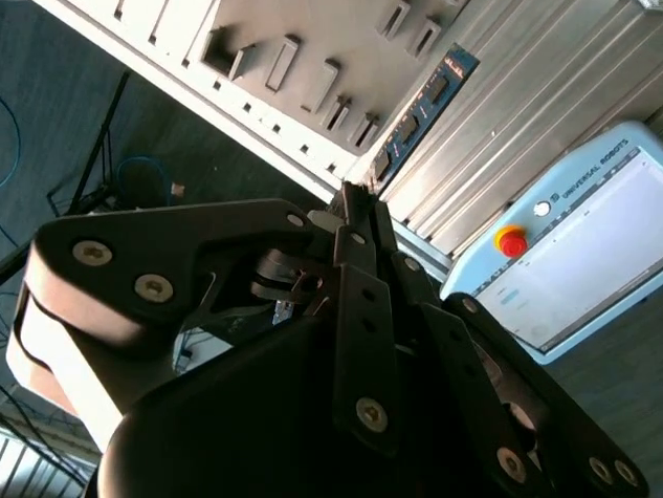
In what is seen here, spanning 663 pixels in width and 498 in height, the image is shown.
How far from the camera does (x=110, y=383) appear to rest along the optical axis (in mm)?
67

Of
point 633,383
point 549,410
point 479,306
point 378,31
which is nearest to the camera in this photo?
point 549,410

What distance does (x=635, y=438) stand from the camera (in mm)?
2089

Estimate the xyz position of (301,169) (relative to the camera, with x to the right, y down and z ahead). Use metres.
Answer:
(-0.037, -0.097, 0.505)

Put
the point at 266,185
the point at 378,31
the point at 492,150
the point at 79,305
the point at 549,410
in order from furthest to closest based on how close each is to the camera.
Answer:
the point at 266,185
the point at 492,150
the point at 378,31
the point at 549,410
the point at 79,305

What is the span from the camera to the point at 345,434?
0.220 ft

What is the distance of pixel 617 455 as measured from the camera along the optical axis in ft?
0.299

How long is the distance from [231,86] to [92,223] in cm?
42.1

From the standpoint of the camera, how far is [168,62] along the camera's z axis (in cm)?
44.9

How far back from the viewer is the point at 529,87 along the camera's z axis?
1.417ft

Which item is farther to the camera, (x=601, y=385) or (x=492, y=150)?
(x=601, y=385)

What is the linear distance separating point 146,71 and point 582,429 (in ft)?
1.664

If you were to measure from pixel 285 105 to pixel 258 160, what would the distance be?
927 mm

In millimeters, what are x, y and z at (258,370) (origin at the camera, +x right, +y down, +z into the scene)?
(-13, 21, 73)

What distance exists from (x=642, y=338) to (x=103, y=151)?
7.110 ft

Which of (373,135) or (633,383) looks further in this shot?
(633,383)

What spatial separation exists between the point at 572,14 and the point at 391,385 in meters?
0.460

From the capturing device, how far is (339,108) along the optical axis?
0.441 metres

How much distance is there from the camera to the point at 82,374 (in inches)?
2.77

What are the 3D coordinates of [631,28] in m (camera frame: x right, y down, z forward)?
(0.289, -0.213, 0.395)

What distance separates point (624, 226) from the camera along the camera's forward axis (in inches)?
18.73

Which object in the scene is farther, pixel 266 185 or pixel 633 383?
pixel 633 383

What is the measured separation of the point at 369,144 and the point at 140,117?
1.097 metres
